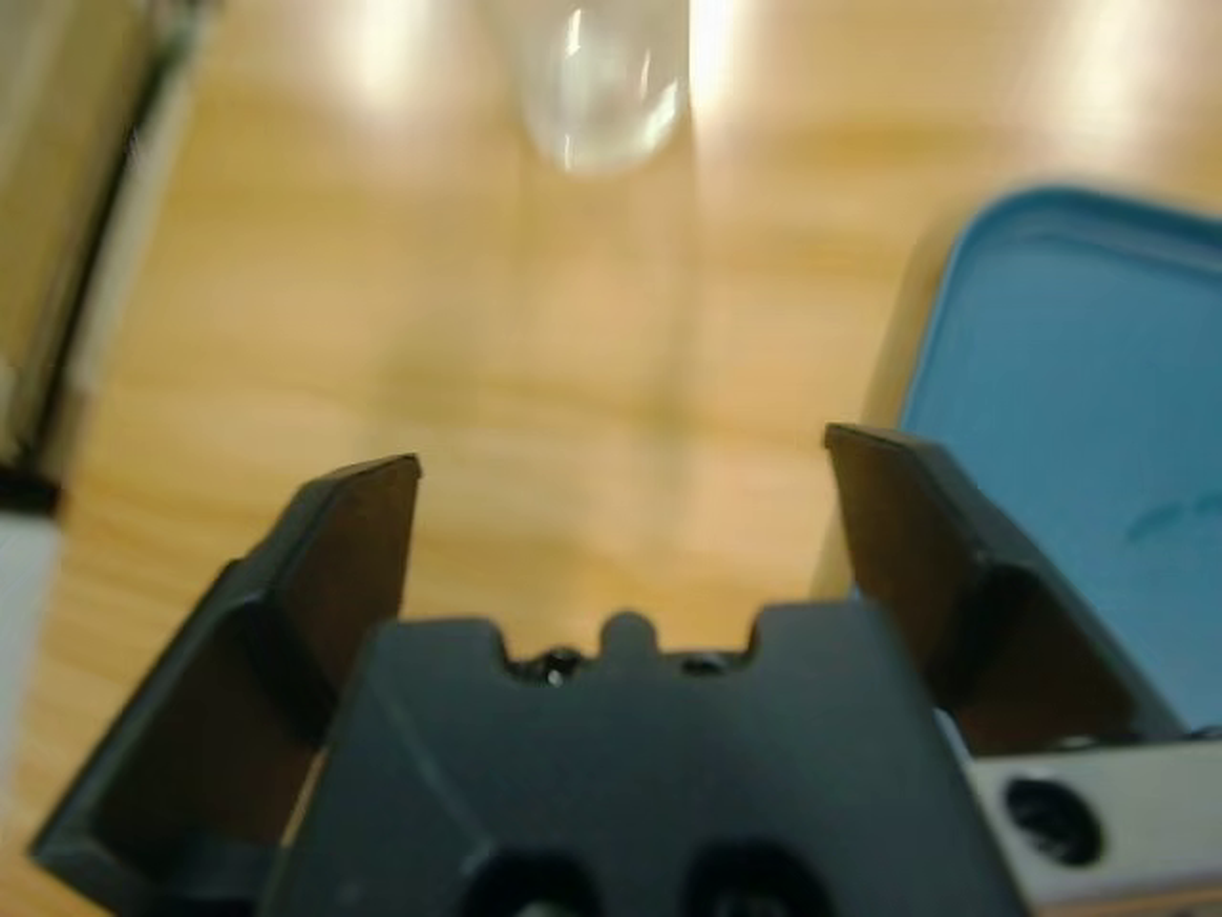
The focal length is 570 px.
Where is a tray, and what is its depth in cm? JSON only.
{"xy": [1068, 440], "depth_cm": 17.8}
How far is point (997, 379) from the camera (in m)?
0.18
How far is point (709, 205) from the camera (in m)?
0.21
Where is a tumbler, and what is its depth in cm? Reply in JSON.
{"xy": [602, 86], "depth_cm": 22.4}
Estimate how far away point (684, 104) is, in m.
0.22
